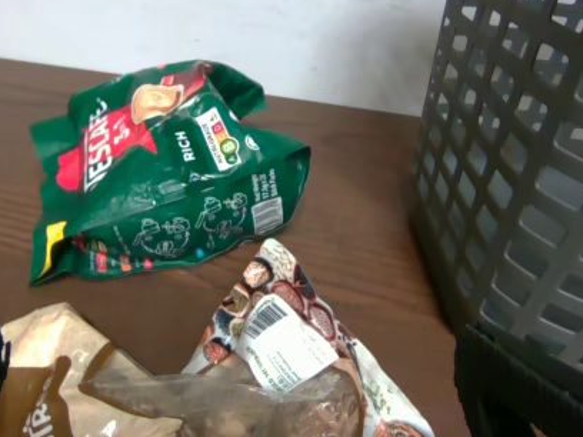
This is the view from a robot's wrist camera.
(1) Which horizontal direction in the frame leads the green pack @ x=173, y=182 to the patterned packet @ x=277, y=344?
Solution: Right.
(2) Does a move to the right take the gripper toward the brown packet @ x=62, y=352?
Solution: No.
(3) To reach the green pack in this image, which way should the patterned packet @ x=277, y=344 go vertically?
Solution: Up.
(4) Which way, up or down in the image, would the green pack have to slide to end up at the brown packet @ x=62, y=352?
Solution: Down.
